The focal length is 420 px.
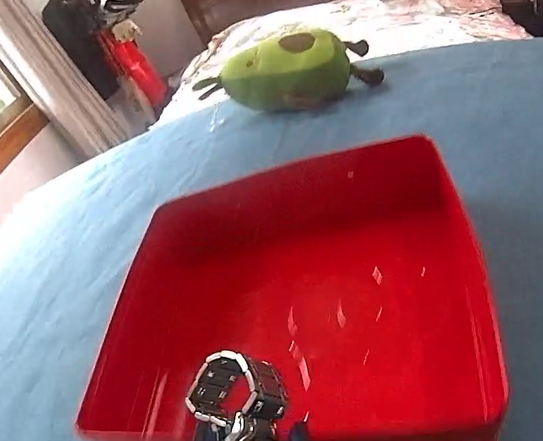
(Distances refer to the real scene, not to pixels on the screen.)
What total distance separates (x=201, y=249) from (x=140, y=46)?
2783 millimetres

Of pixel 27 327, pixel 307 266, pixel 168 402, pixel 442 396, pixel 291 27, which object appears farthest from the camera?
pixel 291 27

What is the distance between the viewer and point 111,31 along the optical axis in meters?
2.147

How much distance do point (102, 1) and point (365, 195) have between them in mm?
2291

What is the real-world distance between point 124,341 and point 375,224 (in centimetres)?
22.6

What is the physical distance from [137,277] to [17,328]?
0.285m

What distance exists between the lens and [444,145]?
397 millimetres

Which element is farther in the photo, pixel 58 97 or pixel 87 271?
pixel 58 97

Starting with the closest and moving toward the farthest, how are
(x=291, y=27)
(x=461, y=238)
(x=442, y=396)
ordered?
(x=442, y=396) → (x=461, y=238) → (x=291, y=27)

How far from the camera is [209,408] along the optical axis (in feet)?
0.413

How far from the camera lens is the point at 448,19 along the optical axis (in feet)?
5.573

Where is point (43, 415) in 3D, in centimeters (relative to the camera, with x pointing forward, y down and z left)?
(32.8, 18.0, 22.6)

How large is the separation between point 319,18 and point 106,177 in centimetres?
181.6

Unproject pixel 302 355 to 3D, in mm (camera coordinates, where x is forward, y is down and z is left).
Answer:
(277, 93, -22)

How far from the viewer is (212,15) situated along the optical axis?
100.67 inches

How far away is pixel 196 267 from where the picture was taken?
0.398m

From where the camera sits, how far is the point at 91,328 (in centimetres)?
39.4

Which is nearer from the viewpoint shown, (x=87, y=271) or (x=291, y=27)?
(x=87, y=271)

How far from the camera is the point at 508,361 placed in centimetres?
21.5

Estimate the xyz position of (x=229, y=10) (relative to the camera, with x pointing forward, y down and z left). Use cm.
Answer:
(252.0, -143.2, 25.3)

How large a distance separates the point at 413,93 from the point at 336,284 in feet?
1.039

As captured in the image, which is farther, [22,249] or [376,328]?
[22,249]

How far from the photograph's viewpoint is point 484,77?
18.88 inches
